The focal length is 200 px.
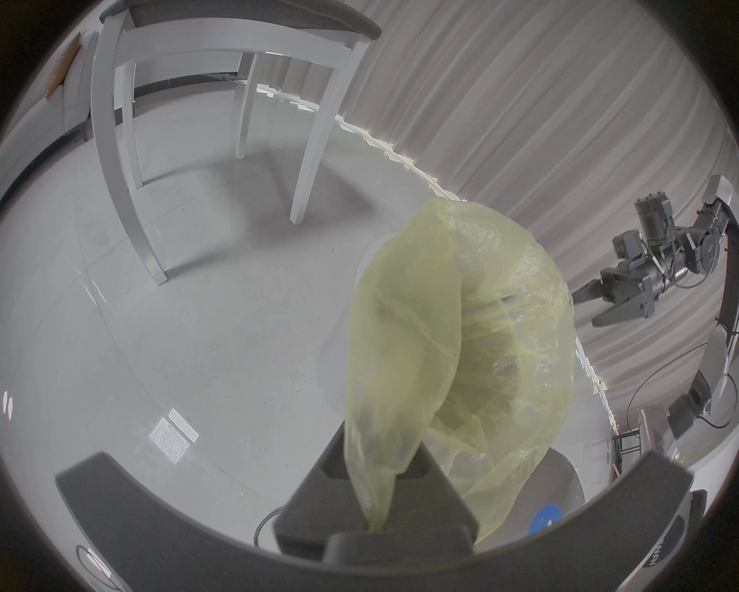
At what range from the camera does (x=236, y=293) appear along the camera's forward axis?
0.329 meters

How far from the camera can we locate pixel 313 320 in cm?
37.5

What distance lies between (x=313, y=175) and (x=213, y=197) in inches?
11.13

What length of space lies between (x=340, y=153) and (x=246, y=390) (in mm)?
999

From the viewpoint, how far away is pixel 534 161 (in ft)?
2.540

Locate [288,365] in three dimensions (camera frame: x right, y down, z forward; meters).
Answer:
(-0.140, 0.115, 0.315)

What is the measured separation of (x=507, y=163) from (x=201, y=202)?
4.559 feet

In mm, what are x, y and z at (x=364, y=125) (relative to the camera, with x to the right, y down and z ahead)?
(-40, -1171, 1095)

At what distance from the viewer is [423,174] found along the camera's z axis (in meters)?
1.140

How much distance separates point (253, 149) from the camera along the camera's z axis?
56.3 cm

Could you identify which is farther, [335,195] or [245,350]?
[335,195]

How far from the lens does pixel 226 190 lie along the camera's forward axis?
0.426 meters

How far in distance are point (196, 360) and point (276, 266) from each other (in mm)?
236

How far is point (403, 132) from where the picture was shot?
3.270ft

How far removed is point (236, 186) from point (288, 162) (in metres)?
0.251

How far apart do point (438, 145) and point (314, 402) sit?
1.362 meters

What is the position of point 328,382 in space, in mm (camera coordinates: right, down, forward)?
(-73, 150, 332)

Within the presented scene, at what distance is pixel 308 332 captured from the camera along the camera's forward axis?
360 millimetres

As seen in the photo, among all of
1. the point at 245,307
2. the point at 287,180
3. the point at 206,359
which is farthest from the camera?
the point at 287,180

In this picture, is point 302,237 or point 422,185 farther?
point 422,185

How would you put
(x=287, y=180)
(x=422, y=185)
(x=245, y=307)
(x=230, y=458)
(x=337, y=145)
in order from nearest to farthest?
(x=230, y=458)
(x=245, y=307)
(x=287, y=180)
(x=337, y=145)
(x=422, y=185)

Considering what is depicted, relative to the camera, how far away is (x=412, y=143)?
1055 mm

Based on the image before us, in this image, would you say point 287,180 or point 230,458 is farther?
point 287,180
